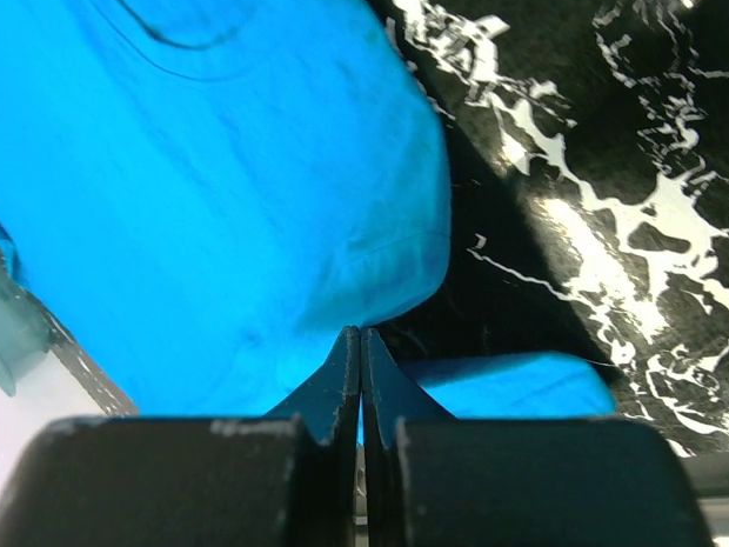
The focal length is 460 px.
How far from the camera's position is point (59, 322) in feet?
2.162

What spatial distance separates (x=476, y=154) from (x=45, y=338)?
0.749m

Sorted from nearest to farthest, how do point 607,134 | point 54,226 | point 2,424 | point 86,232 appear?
point 607,134 → point 86,232 → point 54,226 → point 2,424

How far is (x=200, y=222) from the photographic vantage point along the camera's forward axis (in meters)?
0.299

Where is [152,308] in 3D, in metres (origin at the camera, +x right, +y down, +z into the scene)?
(-0.195, 0.032, 0.421)

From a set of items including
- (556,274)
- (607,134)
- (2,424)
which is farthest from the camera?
(2,424)

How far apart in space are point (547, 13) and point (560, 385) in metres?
0.129

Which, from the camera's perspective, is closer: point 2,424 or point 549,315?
point 549,315

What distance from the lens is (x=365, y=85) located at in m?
0.171

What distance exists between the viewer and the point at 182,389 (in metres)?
0.485

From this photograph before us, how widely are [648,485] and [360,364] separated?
0.083 m

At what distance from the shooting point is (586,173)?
154 mm

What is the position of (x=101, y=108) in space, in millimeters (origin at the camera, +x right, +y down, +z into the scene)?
(-171, -107, 299)

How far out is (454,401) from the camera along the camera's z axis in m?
0.194

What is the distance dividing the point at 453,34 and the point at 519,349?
0.132 m

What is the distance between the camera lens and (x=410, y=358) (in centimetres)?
24.9

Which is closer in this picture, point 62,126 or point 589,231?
point 589,231

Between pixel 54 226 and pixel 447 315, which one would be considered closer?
pixel 447 315

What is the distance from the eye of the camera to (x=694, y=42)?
0.401 ft

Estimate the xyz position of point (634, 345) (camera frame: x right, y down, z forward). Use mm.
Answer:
(103, 27, 174)

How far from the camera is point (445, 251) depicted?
18.9 cm

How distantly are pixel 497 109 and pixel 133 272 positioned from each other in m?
0.355
